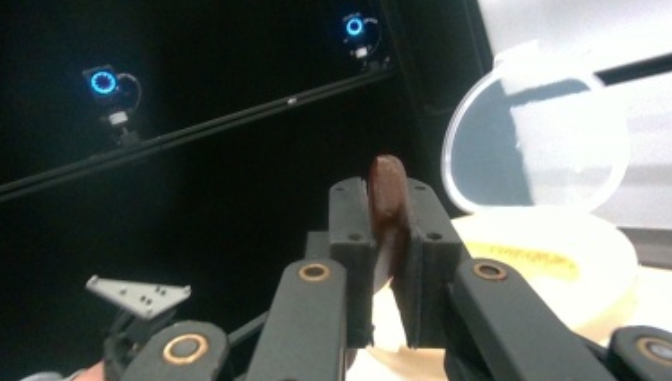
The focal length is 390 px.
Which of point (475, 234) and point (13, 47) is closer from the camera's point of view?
point (475, 234)

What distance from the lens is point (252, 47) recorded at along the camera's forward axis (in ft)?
4.219

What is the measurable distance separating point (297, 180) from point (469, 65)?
0.762m

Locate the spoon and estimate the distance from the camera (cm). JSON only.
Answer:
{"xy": [385, 177], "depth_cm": 9.4}

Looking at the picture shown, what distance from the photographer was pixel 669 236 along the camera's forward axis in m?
1.636

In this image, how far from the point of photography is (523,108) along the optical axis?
31.9cm

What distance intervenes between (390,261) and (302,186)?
1.292 meters

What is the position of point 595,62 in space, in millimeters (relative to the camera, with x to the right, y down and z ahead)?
(928, -459, 1366)

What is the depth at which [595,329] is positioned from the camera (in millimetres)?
201

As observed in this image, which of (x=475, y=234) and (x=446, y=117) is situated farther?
(x=446, y=117)

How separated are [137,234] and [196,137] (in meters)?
0.326

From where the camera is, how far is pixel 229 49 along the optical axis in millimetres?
1243

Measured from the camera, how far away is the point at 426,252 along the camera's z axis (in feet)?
0.256

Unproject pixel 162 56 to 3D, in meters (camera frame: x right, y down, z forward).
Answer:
(-0.505, -0.391, 1.141)

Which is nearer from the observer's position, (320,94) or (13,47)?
(13,47)

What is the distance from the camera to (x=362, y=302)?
82 millimetres

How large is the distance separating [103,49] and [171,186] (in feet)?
1.347

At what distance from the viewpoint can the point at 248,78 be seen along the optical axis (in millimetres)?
1279
